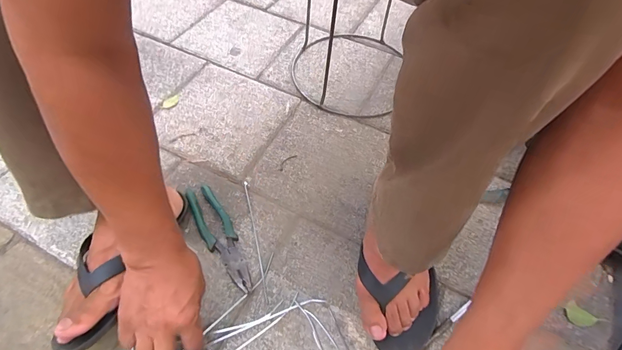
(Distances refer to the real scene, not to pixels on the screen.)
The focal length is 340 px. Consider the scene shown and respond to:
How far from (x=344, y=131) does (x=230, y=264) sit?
1.134 ft

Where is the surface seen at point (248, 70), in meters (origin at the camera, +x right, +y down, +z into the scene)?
(-0.145, -0.242, 0.799)

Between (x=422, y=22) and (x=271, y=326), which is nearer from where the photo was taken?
(x=422, y=22)

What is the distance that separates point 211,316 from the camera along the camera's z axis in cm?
49.8

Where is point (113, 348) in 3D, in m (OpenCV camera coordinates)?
(-0.268, 0.236, 0.469)

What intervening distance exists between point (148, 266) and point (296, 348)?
0.232 meters

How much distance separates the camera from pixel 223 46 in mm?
842

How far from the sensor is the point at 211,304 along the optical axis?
508 millimetres

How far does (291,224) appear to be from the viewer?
58.8 centimetres

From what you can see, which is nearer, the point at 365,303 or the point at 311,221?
the point at 365,303

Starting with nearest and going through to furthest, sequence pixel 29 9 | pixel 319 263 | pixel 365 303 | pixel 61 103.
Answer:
1. pixel 29 9
2. pixel 61 103
3. pixel 365 303
4. pixel 319 263

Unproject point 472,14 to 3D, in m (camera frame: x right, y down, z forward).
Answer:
(0.095, -0.094, 0.202)

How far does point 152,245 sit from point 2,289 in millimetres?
310

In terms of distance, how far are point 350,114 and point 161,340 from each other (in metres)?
0.535

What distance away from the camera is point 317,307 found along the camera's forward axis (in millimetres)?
511

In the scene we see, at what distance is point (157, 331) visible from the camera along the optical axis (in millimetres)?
392

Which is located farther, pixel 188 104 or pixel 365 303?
pixel 188 104

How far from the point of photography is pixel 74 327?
0.407 meters

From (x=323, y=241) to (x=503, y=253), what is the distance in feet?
1.031

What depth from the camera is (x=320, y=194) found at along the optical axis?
0.625 m

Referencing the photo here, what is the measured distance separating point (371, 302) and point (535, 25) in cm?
39.9

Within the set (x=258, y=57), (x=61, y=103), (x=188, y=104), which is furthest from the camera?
(x=258, y=57)

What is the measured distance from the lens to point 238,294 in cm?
51.5
